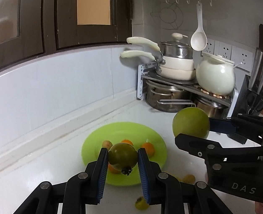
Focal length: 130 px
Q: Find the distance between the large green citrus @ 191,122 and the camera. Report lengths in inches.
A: approx. 5.2 in
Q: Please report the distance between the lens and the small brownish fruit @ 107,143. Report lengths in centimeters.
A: approx. 31.9 cm
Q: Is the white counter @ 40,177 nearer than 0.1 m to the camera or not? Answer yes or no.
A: no
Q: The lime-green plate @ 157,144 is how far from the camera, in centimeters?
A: approx. 33.7 cm
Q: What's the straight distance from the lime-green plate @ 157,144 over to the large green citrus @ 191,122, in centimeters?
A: approx. 22.3 cm
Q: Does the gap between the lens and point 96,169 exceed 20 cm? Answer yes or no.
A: no
